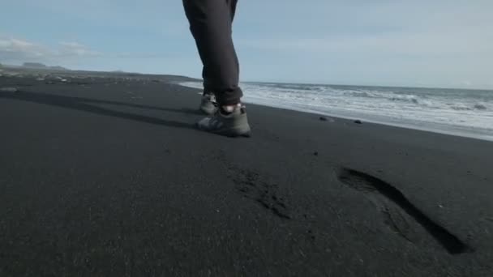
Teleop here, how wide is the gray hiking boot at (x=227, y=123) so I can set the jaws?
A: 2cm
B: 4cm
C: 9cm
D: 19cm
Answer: C: 9cm
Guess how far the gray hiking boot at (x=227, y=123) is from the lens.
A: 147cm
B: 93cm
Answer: A: 147cm
